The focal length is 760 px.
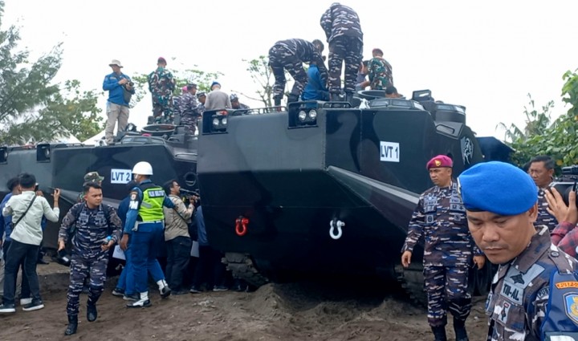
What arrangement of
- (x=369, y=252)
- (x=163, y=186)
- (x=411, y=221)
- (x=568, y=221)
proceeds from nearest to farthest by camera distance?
1. (x=568, y=221)
2. (x=411, y=221)
3. (x=369, y=252)
4. (x=163, y=186)

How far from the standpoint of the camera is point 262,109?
717 centimetres

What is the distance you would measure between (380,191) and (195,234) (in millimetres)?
3444

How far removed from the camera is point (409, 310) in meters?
7.40

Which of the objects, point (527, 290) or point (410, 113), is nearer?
point (527, 290)

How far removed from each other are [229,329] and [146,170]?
8.08 feet

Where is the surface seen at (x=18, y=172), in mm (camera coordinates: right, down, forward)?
(-3797, 22, 10641)

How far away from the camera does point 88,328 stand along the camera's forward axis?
747cm

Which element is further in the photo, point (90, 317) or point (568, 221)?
point (90, 317)

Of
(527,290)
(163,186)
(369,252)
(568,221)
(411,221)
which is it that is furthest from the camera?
(163,186)

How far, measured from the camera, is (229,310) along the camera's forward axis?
7684mm

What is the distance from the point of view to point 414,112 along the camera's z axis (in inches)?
276

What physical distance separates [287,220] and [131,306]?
2306mm

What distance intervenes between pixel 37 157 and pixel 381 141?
5.43 meters

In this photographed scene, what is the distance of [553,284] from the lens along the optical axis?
5.91ft

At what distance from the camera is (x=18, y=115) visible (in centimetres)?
2561

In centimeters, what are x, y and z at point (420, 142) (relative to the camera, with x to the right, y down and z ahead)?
(121, -26, 702)

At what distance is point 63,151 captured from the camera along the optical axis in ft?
32.7

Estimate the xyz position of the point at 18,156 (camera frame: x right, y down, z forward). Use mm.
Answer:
(-3797, -191, 10641)

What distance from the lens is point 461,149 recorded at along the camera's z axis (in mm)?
7852

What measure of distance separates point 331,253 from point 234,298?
5.05 ft

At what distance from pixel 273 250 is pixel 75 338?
6.82ft

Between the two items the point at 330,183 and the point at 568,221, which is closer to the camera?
the point at 568,221
